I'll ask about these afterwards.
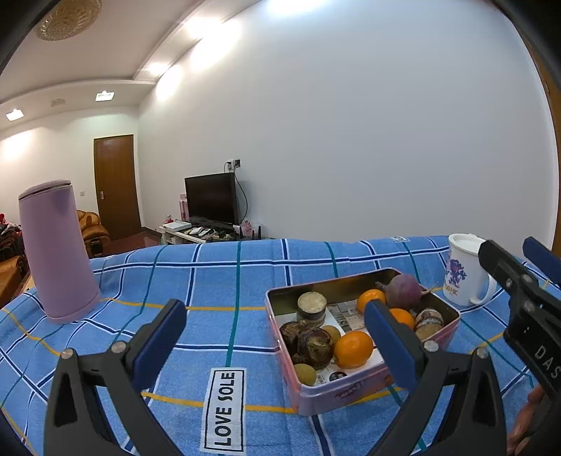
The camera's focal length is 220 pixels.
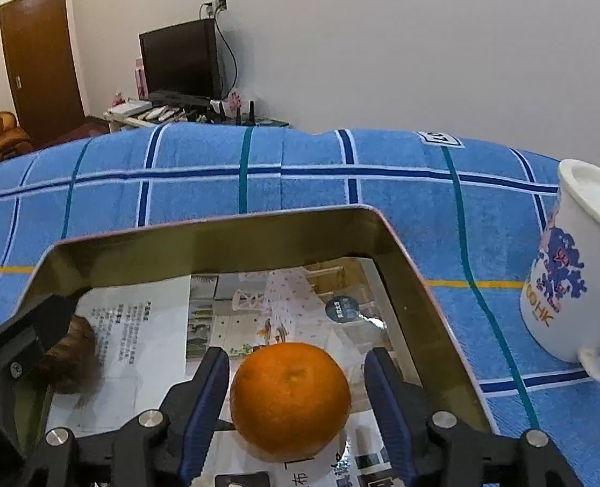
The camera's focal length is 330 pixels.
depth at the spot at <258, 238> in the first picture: 1.57 m
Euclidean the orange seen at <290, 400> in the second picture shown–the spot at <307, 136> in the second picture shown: 0.20 m
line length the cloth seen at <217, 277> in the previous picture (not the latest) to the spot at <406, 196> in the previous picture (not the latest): 1.12 m
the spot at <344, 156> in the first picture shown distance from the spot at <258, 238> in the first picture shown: 0.83 m
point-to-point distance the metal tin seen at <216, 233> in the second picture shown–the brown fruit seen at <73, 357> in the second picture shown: 0.10 m
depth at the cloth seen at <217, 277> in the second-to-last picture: 0.33 m
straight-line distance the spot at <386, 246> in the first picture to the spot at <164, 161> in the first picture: 3.19 m
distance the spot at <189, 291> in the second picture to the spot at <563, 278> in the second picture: 0.22 m
